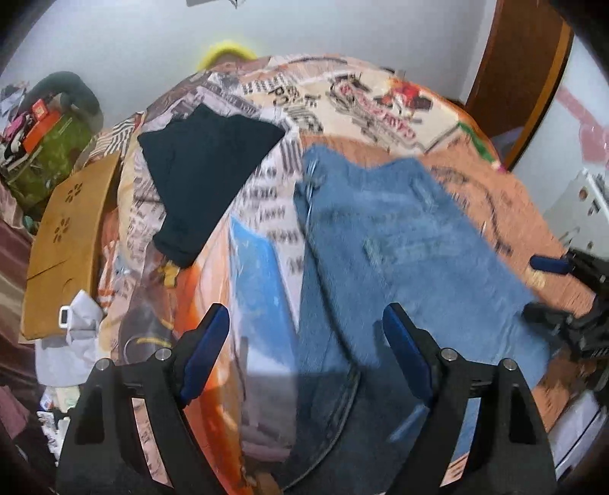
Operator: Find the depth of pixel (255, 169). Give it in mm.
Robot: 288 mm
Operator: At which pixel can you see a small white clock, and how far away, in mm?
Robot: no small white clock in this image
Operator: Is the distance from the camera to pixel (151, 417) smaller than the distance from the camera to the dark garment @ (205, 171)? (Y/N)
Robot: Y
